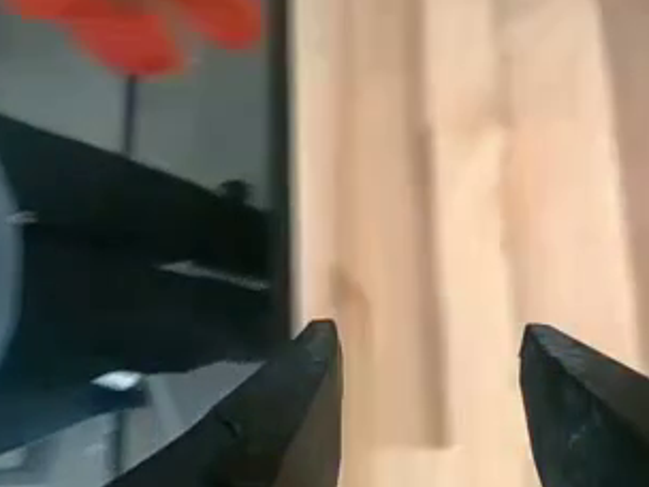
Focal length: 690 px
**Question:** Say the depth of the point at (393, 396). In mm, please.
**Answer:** 329 millimeters.

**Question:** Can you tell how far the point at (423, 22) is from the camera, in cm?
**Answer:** 34.2 centimeters.

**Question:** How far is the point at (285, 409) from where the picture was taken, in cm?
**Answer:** 7.5 centimeters.

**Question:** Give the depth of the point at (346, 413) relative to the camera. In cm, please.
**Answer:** 34.8 centimeters.

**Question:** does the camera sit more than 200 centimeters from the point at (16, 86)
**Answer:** Yes.

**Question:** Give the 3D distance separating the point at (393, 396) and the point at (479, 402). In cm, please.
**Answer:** 4.7 centimeters.

